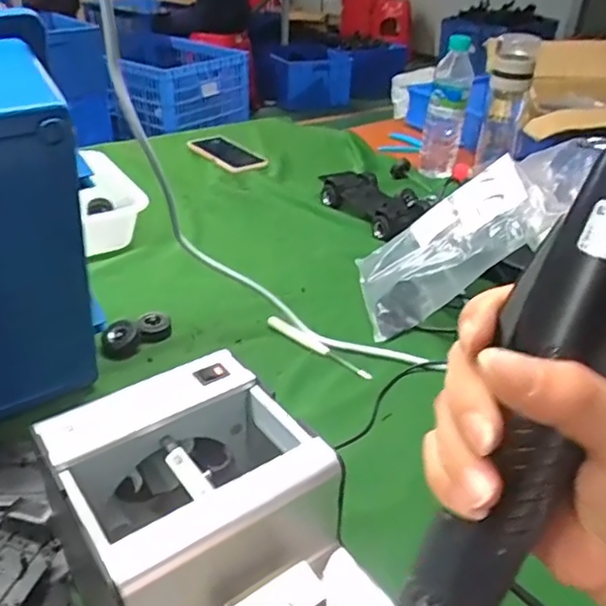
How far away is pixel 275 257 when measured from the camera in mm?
813

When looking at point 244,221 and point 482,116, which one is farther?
point 482,116

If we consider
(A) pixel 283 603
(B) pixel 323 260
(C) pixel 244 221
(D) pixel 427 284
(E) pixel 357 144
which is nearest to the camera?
(A) pixel 283 603

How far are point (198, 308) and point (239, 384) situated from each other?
0.359 m

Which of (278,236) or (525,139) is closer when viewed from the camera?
(278,236)

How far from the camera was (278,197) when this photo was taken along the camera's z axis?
0.977 m

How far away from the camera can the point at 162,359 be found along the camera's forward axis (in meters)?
0.618

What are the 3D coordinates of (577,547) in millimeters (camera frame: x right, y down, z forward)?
(96, 86, 214)

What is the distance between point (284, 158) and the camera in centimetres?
113.0

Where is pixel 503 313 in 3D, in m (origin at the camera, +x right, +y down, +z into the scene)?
(0.071, 0.004, 0.215)

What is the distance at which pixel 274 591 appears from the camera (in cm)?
29.9

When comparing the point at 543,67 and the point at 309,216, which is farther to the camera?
the point at 543,67

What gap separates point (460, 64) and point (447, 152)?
0.143 metres

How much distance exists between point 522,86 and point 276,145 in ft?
1.474

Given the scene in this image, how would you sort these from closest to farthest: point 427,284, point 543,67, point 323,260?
point 427,284 → point 323,260 → point 543,67

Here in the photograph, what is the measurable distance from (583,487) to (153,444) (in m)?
0.235

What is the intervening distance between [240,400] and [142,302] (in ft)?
1.229

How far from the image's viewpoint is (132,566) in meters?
0.270

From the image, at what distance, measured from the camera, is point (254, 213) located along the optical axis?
0.915 m

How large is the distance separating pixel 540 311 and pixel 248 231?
0.699 meters

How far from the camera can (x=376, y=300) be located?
0.669 metres

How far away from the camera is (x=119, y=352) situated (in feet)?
2.024

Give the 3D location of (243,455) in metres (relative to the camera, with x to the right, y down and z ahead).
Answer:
(-0.039, 0.099, 0.397)
